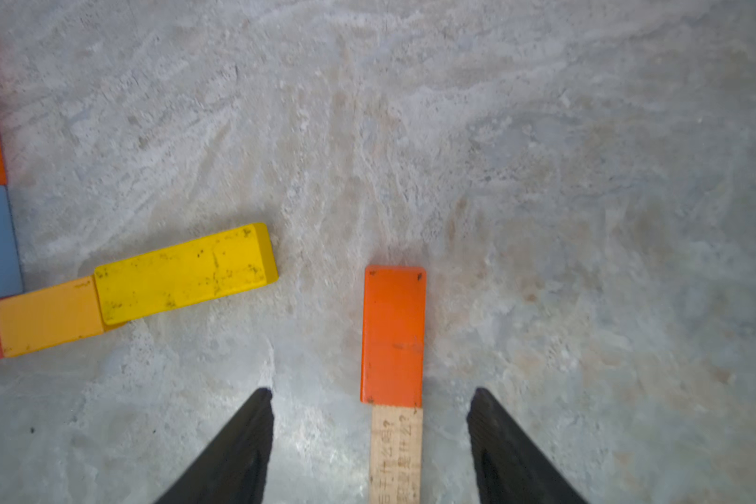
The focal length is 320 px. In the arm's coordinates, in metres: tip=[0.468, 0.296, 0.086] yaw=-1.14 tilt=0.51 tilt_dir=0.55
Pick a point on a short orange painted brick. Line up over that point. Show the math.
Short orange painted brick: pixel (393, 335)
Going straight down, the gripper lands at: (384, 345)
Offset right in the picture ≈ 0.004 m
Offset up in the picture ≈ 0.005 m
Picture right, in the arm's axes = (cos(yaw), sin(yaw)) = (cos(-1.14), sin(-1.14)) = (0.418, -0.909)
Picture up, in the arm's axes = (-sin(yaw), cos(yaw)) = (0.909, 0.418)
Move = offset right * picture right + offset up * picture up = 0.004 * (0.418, -0.909) + 0.005 * (0.909, 0.418) = (0.006, -0.002) m
Goal = tip + move = (0.468, 0.296) + (0.006, -0.002) = (0.474, 0.294) m
Length of the move = sqrt(0.006^2 + (-0.002)^2) = 0.006 m
Lined up before moving (within 0.02 m)? 0.006 < 0.02, so yes
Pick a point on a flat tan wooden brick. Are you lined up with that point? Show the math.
Flat tan wooden brick: pixel (395, 457)
Going straight down, the gripper lands at: (384, 345)
Offset right in the picture ≈ 0.006 m
Offset up in the picture ≈ -0.049 m
Picture right, in the arm's axes = (cos(yaw), sin(yaw)) = (cos(-1.14), sin(-1.14)) = (0.418, -0.909)
Picture up, in the arm's axes = (-sin(yaw), cos(yaw)) = (0.909, 0.418)
Move = offset right * picture right + offset up * picture up = 0.006 * (0.418, -0.909) + (-0.049) * (0.909, 0.418) = (-0.042, -0.026) m
Goal = tip + move = (0.468, 0.296) + (-0.042, -0.026) = (0.426, 0.270) m
Length of the move = sqrt((-0.042)^2 + (-0.026)^2) = 0.049 m
Lined up (within 0.02 m)? 0.049 >= 0.02, so no
